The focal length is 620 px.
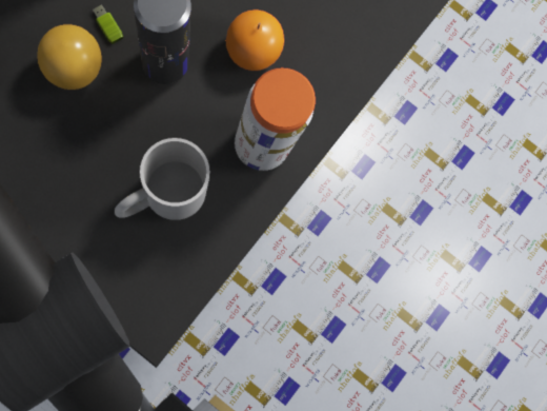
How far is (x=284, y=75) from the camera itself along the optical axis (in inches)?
21.93

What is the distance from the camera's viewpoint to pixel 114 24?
689 millimetres

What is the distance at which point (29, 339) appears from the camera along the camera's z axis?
0.895 ft

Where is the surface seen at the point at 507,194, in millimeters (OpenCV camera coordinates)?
(515, -23, 1417)

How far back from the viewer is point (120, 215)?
0.607 m

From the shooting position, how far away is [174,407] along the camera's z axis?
0.385 m

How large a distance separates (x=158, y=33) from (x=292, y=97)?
0.139 metres

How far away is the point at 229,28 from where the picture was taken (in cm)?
67.2

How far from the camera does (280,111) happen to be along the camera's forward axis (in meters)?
0.550

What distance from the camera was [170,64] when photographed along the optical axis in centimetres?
64.0

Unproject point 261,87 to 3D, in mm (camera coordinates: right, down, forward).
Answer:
(-11, -104, 552)

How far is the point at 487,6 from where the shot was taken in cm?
149.5

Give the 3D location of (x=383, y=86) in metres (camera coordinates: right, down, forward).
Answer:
(0.244, -0.264, 1.420)

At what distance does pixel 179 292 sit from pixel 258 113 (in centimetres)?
22.2
